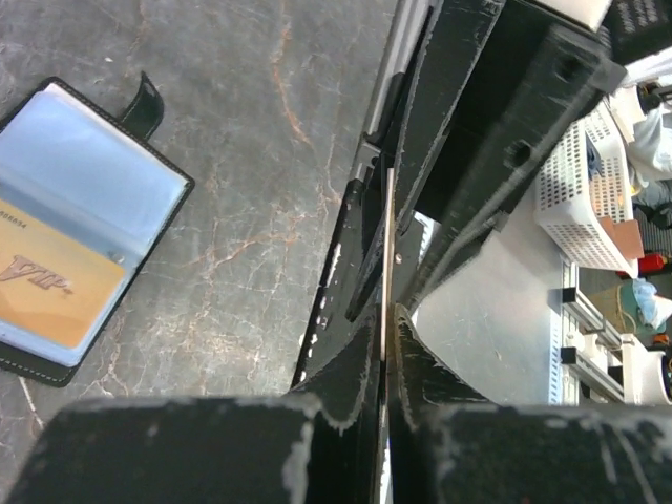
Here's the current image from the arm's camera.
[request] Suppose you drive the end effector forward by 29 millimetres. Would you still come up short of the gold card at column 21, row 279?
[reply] yes
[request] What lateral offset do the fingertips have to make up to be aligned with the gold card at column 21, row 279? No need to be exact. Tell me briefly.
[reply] It's 195 millimetres left.
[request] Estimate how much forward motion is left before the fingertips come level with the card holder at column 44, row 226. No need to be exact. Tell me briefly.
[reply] Roughly 93 millimetres ahead of the tips.
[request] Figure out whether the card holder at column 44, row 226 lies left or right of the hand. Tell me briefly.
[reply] Confirmed: left.
